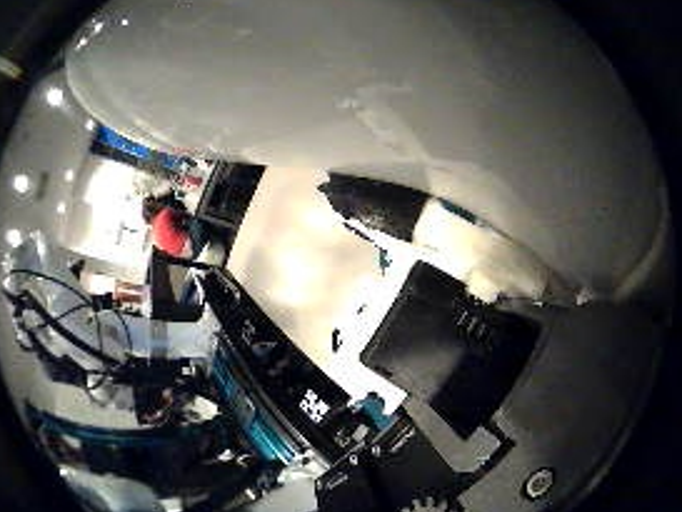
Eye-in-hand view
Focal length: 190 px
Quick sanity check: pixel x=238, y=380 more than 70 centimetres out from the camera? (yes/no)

no

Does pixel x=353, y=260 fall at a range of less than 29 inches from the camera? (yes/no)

yes

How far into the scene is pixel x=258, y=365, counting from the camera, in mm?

338

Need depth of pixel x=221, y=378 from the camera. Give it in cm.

36.3

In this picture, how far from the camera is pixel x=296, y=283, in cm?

36.8

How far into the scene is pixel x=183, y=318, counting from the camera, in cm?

54.1

